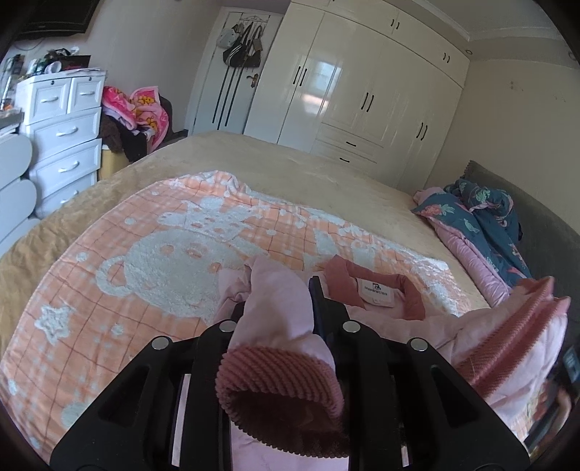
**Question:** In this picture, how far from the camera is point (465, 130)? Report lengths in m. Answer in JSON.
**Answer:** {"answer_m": 1.87}

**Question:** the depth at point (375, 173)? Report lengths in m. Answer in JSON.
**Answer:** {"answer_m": 2.56}

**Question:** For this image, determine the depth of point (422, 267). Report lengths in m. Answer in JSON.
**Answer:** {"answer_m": 0.62}

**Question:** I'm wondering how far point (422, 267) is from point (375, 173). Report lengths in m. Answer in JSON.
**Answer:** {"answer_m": 2.20}

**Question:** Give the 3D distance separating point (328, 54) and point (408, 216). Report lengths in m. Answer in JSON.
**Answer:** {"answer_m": 1.99}

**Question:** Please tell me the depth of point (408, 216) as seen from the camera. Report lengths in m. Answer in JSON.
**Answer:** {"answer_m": 1.12}

